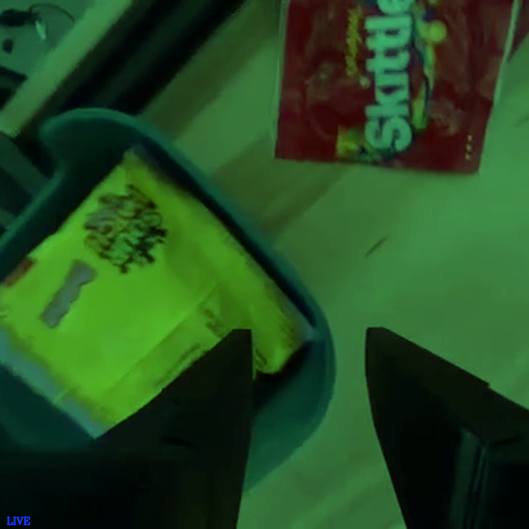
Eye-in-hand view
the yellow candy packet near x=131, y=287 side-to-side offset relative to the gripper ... left 47 millimetres
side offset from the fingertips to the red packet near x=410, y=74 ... right 37 millimetres
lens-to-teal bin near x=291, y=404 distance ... 133 millimetres
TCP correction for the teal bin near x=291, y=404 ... left 1 millimetre / down 26 millimetres
